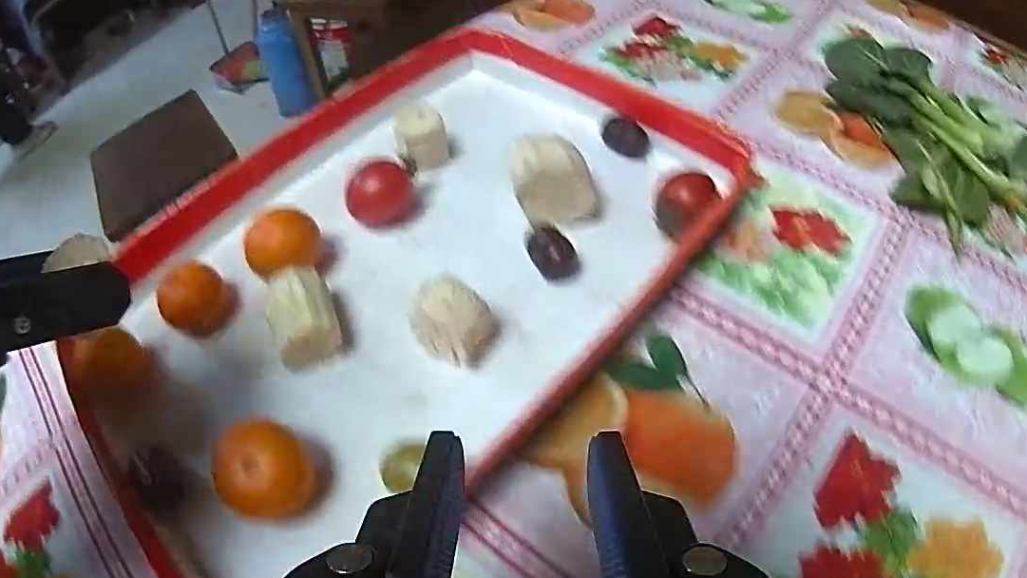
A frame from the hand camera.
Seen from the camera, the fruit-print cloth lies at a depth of 8 in.
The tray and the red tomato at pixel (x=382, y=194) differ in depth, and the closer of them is the red tomato.
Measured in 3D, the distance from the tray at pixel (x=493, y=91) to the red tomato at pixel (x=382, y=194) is 5 in.
